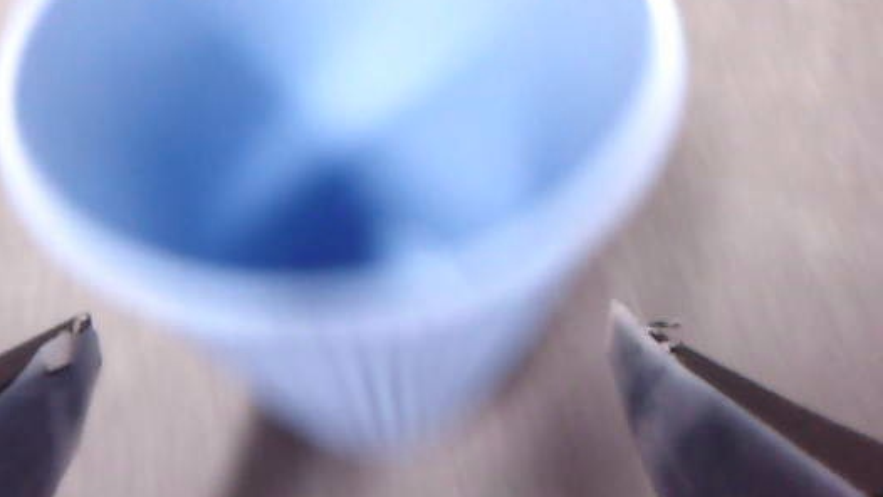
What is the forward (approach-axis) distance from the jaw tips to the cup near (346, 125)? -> 1.1in
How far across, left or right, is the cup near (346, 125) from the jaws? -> left: 0.1in
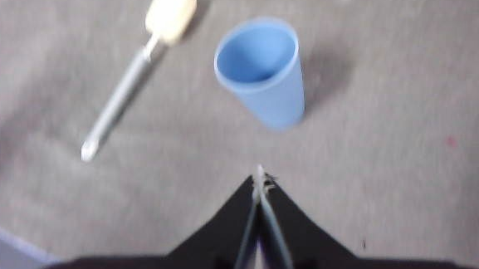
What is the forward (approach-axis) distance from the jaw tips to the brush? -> 15.4in
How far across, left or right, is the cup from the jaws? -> right: 0.2in
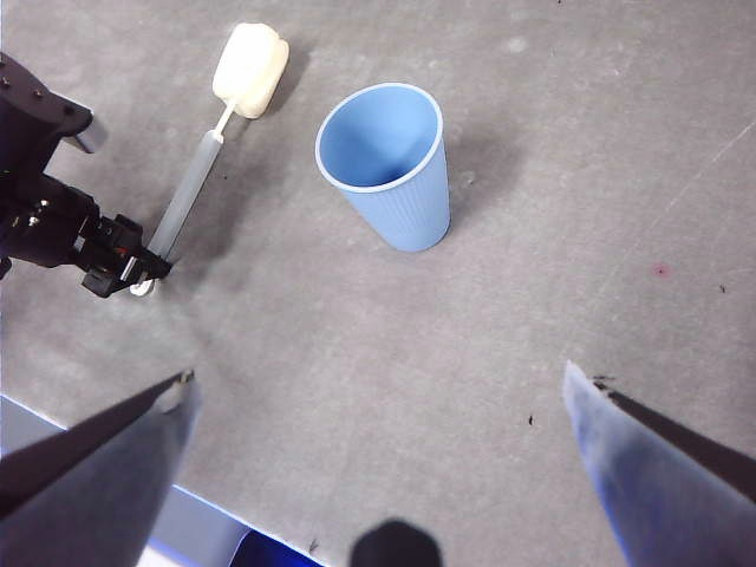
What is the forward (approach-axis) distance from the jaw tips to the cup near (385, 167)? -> 10.9in
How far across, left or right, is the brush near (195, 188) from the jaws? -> left: 6.6in
